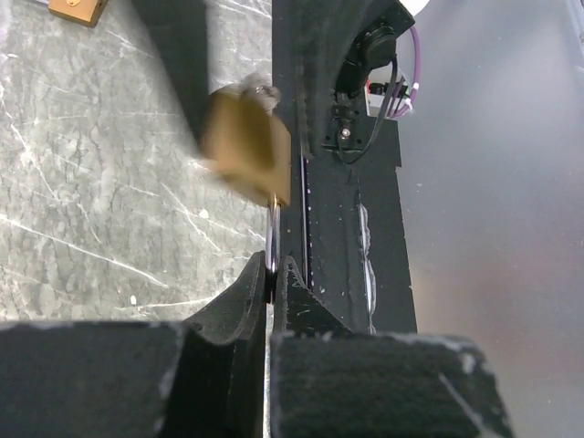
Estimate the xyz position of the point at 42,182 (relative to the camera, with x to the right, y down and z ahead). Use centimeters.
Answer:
(-24.2, -3.8, 34.4)

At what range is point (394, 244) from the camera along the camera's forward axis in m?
0.409

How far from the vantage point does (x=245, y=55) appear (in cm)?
44.2

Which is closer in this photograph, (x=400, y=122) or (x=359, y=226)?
(x=359, y=226)

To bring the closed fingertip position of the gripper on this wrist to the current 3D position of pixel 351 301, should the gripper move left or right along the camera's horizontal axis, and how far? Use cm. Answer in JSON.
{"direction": "right", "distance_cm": 7.1}

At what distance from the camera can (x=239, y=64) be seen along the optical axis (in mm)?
436

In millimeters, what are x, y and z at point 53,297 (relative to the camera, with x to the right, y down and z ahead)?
(-214, 68, 318)

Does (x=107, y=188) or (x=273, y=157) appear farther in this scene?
(x=107, y=188)

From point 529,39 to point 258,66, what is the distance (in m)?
0.467

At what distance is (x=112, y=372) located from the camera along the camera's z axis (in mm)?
31

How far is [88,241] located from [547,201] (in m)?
0.570

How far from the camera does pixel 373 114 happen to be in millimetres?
452

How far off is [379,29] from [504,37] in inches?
14.47

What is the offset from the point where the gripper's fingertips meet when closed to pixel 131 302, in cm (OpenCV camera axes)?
(-14.3, 5.8, 18.3)

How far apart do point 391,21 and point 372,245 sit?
225 millimetres

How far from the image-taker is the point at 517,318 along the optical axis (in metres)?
0.421

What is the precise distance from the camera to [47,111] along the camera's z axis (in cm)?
36.5

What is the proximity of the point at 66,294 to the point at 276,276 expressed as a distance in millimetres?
290

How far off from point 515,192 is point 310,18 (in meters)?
0.482

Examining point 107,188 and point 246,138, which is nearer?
point 246,138

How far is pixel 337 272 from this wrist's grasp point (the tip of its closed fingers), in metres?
0.246

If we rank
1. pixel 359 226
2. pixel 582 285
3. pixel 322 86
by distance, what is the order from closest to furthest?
1. pixel 322 86
2. pixel 359 226
3. pixel 582 285

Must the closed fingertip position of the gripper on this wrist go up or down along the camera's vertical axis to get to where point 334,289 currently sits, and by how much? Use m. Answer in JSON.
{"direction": "down", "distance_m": 0.055}

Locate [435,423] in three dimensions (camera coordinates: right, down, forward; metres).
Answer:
(0.012, 0.017, 0.029)

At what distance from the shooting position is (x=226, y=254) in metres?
0.366

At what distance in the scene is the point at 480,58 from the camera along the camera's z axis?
0.538 m

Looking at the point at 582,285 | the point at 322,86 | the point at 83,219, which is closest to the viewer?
the point at 322,86
